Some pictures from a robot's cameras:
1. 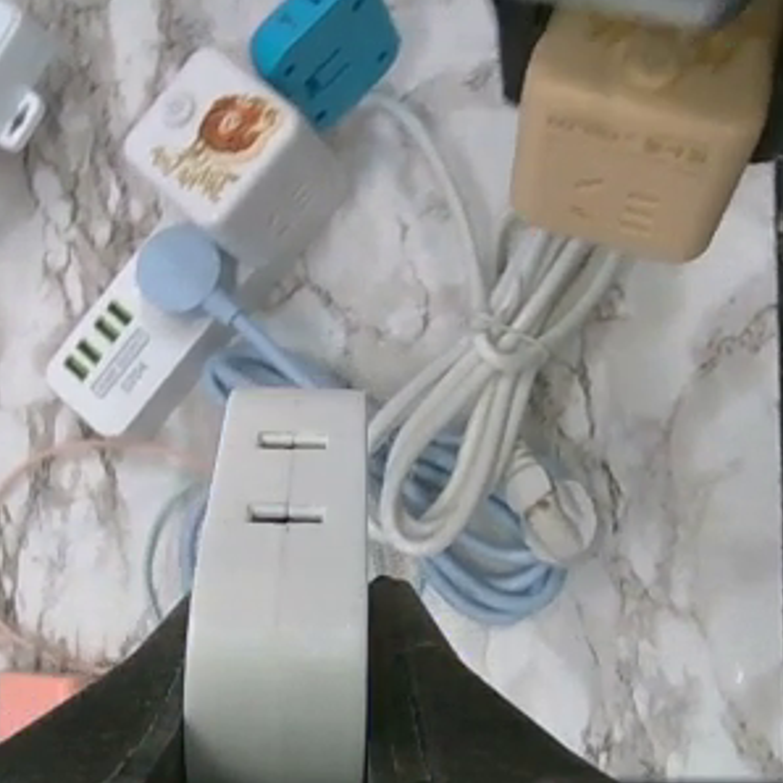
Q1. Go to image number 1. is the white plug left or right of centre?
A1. left

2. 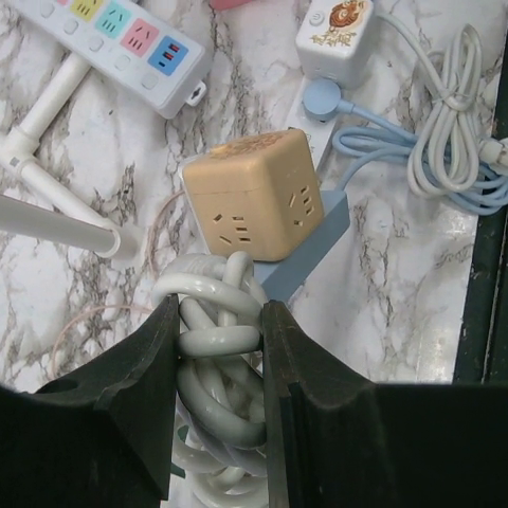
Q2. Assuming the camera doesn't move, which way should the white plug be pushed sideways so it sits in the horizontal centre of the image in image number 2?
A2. left

